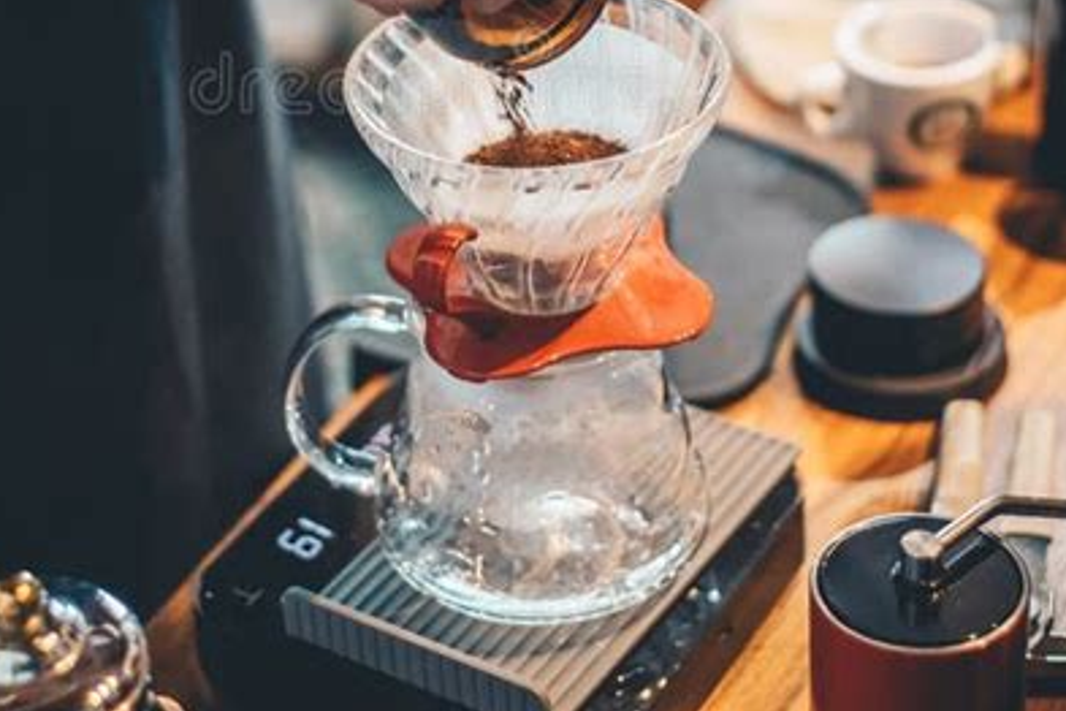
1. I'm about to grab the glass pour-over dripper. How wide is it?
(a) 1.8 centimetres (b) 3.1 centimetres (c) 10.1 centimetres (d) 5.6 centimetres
c
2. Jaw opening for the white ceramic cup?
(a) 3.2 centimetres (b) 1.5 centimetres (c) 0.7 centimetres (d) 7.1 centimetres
d
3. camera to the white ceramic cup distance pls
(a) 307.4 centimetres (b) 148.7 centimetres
b
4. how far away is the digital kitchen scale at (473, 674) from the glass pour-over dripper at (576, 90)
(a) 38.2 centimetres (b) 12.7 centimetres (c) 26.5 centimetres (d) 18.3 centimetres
d
